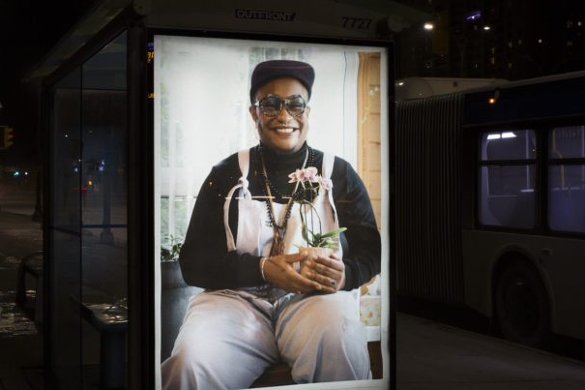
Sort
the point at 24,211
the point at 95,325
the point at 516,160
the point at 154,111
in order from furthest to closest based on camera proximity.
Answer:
the point at 24,211, the point at 516,160, the point at 95,325, the point at 154,111

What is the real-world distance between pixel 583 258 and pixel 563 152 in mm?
1129

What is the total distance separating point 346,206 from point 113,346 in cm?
270

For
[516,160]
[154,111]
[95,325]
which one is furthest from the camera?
[516,160]

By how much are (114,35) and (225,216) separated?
1.17 m

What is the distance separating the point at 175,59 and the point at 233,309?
1343 mm

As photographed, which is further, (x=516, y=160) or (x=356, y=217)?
(x=516, y=160)

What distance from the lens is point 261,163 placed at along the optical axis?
4730mm

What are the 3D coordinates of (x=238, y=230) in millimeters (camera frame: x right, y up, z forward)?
(-286, -189, 4685)

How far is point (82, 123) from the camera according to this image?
622 cm

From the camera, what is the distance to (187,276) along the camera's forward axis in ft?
15.1

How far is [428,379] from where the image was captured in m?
7.64

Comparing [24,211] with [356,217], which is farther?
[24,211]

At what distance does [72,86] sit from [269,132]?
238 centimetres

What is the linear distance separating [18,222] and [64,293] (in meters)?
28.1

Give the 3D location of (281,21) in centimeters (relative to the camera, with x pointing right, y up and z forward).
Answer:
(-6, 93, 477)

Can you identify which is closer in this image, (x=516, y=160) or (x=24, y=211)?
(x=516, y=160)

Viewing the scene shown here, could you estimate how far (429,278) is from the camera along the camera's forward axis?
11.3 metres

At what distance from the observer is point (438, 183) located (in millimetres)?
11167

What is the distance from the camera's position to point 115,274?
7034 millimetres

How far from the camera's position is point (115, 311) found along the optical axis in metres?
6.55

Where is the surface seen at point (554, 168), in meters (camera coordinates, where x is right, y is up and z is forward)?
(2.70, 0.27, 9.23)

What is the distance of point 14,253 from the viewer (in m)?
19.7
